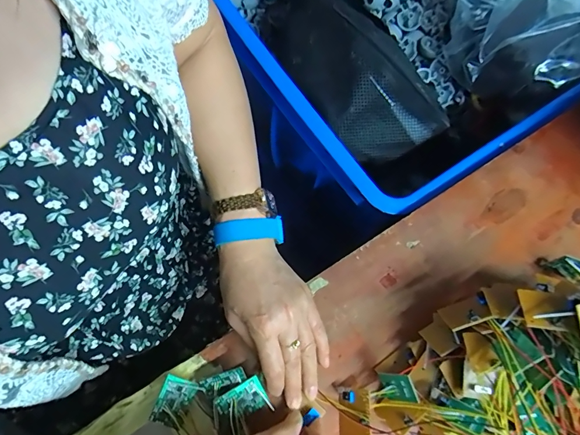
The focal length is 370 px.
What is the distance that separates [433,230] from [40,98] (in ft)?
1.176

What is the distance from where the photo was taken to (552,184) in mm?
425

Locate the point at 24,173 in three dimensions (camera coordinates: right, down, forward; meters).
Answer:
(-0.139, -0.023, 0.185)

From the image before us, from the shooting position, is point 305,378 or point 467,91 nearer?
point 305,378

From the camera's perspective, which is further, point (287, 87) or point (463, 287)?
point (287, 87)

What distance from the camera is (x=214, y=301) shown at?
0.444m

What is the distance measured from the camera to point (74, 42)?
0.617 ft

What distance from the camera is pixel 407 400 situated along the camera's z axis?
0.316 metres

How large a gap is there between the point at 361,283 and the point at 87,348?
271mm

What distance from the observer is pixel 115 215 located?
0.745 ft

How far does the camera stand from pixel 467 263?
393 mm

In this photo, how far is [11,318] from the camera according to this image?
0.193 metres

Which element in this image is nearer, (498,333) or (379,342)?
(498,333)

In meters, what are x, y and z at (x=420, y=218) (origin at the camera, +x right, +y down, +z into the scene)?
(0.135, 0.002, 0.402)

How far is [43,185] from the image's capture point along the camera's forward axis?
0.192 metres

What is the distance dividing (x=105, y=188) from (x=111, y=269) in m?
0.058

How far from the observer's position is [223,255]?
337 millimetres

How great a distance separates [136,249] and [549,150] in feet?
1.476

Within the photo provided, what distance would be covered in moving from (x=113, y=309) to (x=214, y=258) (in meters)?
0.141

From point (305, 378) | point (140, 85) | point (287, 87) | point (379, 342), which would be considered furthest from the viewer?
point (287, 87)

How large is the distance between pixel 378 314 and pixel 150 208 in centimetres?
24.3

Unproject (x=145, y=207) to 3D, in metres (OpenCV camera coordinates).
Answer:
(-0.098, -0.006, 0.245)

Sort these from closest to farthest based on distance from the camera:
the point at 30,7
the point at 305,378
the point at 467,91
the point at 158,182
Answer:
the point at 30,7 < the point at 158,182 < the point at 305,378 < the point at 467,91
